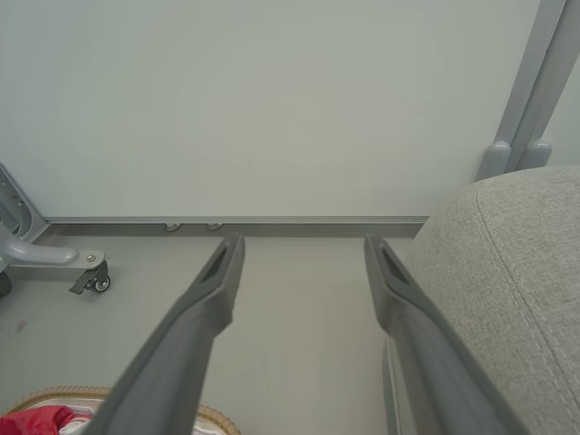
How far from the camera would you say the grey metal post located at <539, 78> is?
Approximately 16 inches.
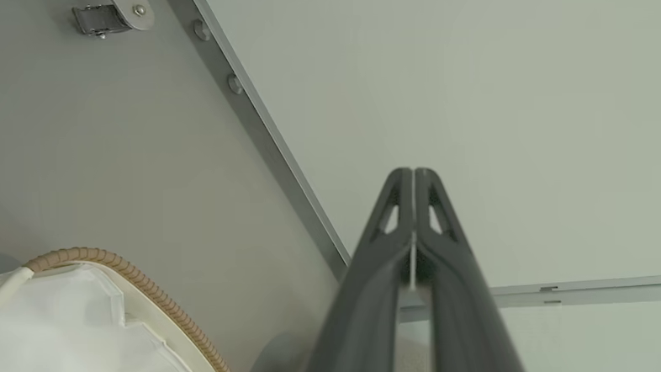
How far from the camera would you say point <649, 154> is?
Approximately 21 inches.
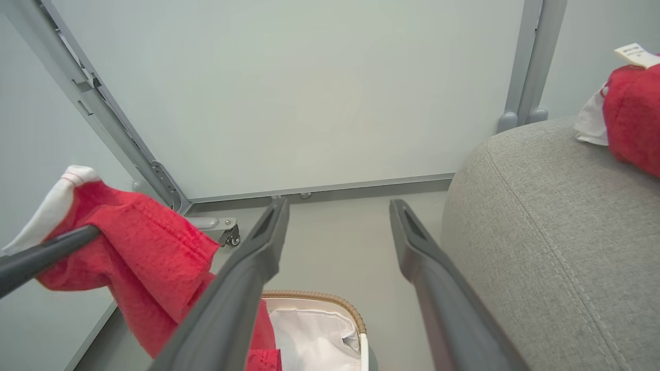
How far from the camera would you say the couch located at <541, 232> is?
Approximately 9 inches.
